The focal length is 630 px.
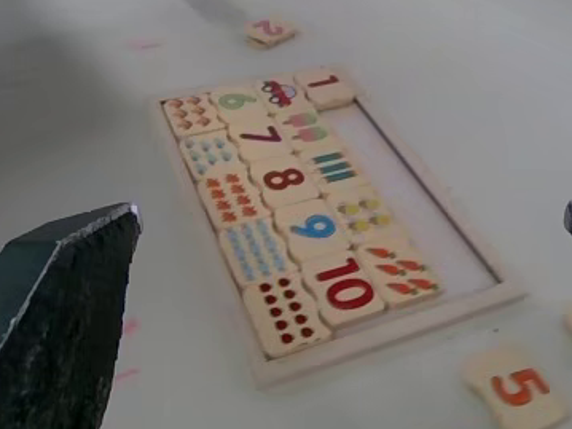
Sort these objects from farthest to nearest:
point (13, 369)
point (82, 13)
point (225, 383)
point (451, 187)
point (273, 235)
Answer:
point (82, 13)
point (451, 187)
point (273, 235)
point (225, 383)
point (13, 369)

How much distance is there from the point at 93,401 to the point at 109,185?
0.245 metres

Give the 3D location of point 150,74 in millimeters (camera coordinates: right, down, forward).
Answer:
(-86, -89, 388)

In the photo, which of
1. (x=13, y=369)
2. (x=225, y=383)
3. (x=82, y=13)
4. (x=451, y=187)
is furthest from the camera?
(x=82, y=13)

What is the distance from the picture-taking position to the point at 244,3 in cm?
45.8

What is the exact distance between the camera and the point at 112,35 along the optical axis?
1.372 feet

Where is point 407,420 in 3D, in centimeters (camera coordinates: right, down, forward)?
(4.5, 7.6, 23.4)

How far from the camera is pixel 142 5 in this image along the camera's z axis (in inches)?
17.68

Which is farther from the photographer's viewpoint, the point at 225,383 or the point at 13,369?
the point at 225,383

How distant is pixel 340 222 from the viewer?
0.981ft

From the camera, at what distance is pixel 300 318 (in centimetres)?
26.0

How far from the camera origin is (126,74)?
1.269 ft

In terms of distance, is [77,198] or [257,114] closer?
[77,198]

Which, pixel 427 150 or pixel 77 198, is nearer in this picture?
pixel 77 198

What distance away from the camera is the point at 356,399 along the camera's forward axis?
0.784 ft

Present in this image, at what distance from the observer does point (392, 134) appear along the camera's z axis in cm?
35.3

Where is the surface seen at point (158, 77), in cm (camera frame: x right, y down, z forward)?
(-8.0, -8.6, 38.6)

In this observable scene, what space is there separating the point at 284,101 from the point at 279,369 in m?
0.177

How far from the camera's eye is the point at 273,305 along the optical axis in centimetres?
26.3

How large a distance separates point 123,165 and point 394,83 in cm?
17.8

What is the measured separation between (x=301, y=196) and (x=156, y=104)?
0.375 ft

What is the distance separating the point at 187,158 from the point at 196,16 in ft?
0.528

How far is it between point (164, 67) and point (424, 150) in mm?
172
